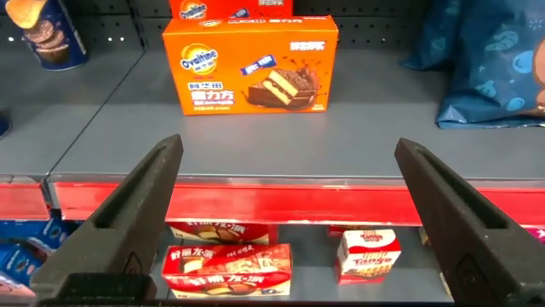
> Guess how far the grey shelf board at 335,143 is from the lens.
0.288 metres
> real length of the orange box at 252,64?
0.167 metres
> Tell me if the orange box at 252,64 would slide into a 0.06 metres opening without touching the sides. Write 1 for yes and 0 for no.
0
